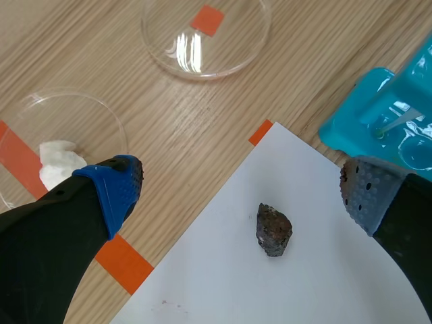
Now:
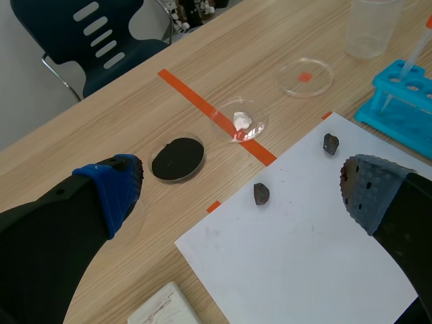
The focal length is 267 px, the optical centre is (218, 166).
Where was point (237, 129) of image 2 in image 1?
hidden
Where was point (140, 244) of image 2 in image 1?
out of view
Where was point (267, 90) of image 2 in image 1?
[124, 60]
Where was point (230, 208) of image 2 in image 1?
out of view
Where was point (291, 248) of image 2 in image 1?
out of view
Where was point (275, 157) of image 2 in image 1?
[149, 266]
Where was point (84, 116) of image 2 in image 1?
out of view
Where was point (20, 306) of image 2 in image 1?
on the gripper
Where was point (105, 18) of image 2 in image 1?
out of view
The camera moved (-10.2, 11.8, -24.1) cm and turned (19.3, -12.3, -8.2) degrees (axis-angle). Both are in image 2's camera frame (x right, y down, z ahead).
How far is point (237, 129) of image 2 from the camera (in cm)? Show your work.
In image 1: hidden, so can't triangulate
Depth by eye: about 41.3 cm
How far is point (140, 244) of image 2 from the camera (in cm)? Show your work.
In image 1: out of view, so can't triangulate
Depth by eye: about 34.5 cm
